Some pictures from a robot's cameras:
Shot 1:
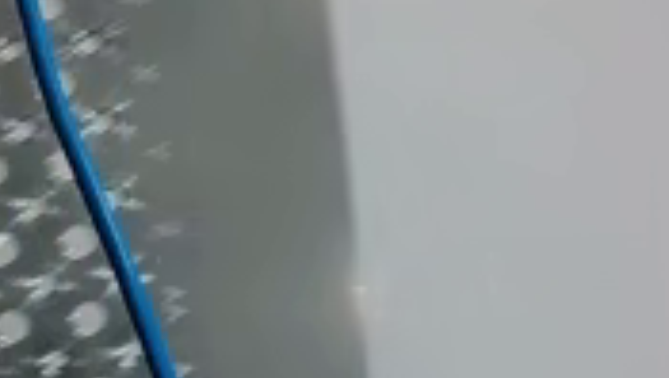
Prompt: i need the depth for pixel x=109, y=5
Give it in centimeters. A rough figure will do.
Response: around 29 centimetres

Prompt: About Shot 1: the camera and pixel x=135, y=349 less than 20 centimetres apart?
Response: no

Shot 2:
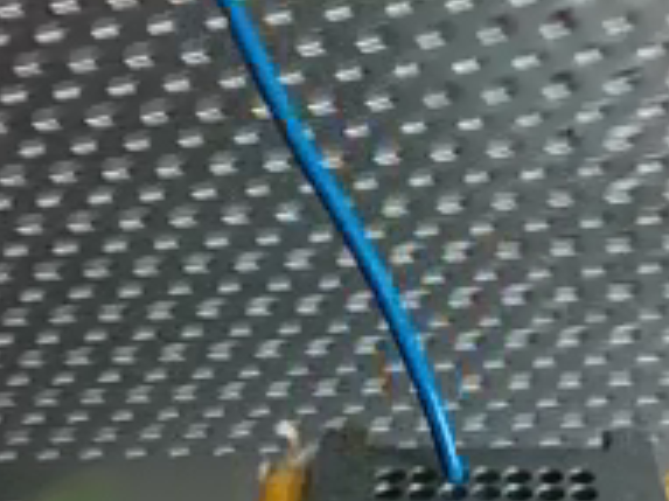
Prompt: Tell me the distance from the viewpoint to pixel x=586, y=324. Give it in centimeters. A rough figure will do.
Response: around 39 centimetres

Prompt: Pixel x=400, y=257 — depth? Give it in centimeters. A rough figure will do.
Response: around 39 centimetres

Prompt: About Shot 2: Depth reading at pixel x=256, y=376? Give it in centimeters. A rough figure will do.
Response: around 44 centimetres

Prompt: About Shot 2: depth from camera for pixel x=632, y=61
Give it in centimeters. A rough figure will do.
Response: around 34 centimetres

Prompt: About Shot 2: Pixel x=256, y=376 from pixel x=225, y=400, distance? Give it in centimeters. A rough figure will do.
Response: around 2 centimetres

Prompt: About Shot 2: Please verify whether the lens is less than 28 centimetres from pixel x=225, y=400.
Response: no

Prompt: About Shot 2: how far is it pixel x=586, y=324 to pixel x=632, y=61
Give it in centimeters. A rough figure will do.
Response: around 10 centimetres

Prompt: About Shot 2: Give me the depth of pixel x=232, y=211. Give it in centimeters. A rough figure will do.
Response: around 40 centimetres

